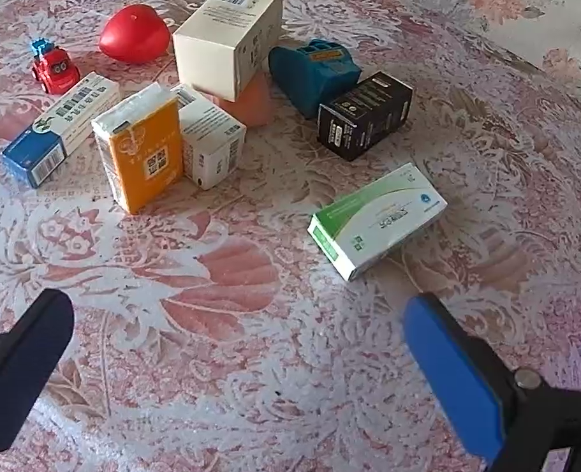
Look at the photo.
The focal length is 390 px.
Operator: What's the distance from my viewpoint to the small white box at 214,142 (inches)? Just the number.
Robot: 9.8
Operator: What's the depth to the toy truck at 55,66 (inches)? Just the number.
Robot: 10.5
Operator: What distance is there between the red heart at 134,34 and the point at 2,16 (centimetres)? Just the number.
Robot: 23.0
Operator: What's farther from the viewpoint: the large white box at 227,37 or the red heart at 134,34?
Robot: red heart
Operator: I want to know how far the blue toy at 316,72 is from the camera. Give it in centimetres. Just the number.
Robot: 30.2
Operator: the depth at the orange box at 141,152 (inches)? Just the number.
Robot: 8.5
